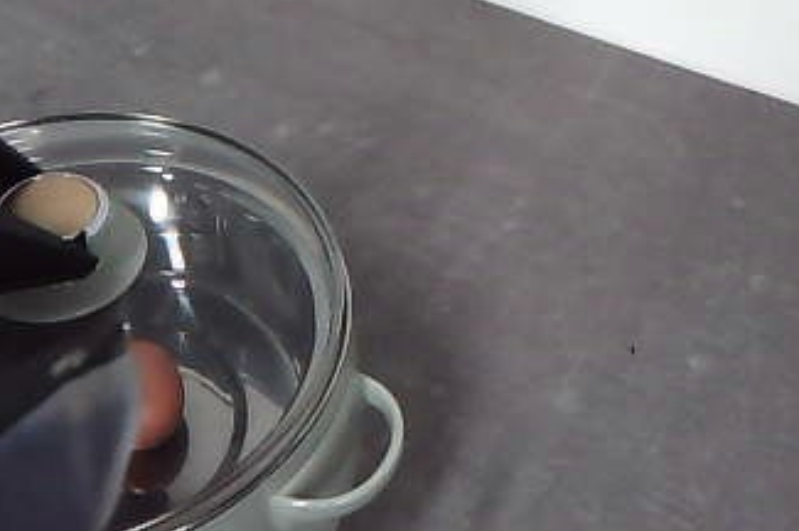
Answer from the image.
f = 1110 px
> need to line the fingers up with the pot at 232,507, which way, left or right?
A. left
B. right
A
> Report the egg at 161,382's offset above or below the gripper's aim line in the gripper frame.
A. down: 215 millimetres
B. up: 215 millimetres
A
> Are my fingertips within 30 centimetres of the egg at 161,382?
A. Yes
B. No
B
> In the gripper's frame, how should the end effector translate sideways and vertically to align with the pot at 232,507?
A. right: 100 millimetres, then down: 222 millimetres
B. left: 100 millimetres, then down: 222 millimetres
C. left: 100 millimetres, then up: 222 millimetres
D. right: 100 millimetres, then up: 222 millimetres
B
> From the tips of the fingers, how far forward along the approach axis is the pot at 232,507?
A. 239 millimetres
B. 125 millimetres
A
